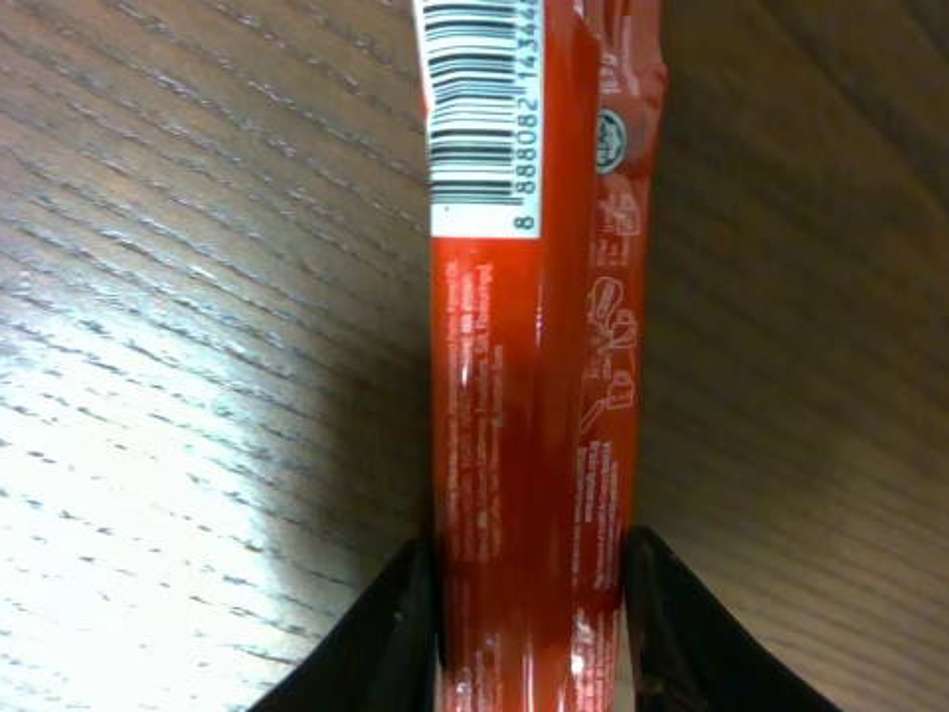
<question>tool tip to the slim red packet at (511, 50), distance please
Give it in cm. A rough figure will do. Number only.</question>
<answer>7</answer>
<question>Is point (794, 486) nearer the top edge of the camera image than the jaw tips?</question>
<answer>yes</answer>
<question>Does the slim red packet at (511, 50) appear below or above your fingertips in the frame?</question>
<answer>above</answer>
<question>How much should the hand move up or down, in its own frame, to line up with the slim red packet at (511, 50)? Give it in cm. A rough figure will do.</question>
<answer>up: 7</answer>
